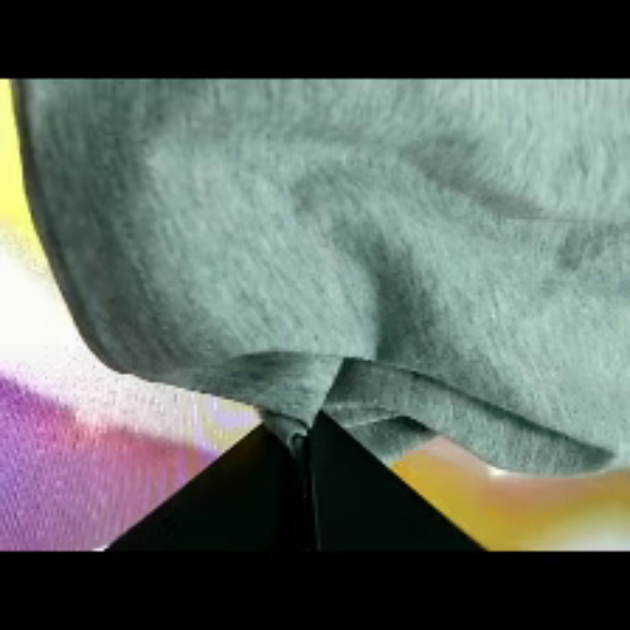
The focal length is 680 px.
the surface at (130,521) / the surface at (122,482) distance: 1.1 cm
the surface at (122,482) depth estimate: 13.7 cm
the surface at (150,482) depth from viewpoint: 15.0 cm
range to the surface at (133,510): 14.3 cm
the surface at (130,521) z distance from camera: 14.2 cm
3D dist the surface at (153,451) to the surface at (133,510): 1.3 cm
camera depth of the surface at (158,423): 15.0 cm
